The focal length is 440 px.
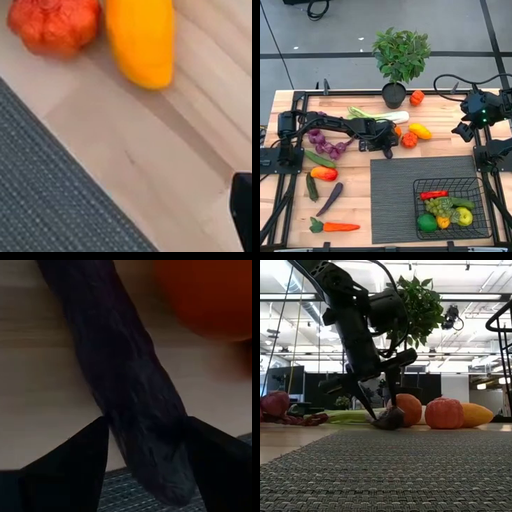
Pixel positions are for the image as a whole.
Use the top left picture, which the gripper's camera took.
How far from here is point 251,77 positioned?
1.293ft

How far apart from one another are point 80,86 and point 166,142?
0.298 ft

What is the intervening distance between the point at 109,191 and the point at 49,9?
16.4cm

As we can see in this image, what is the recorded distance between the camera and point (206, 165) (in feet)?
1.271

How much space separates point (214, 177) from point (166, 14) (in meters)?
0.141

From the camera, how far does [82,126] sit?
1.298ft

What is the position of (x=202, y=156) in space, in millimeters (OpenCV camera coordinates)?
(62, 25, 388)

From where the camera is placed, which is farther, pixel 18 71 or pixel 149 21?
pixel 18 71

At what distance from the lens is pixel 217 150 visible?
388 mm

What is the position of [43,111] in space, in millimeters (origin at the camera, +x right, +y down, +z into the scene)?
(-77, -14, 399)

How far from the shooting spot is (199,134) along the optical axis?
0.390 meters

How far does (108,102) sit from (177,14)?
0.101 metres

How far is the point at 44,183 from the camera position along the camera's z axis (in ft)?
1.283

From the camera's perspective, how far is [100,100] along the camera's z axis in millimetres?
398

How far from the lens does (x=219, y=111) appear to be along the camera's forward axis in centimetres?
39.2
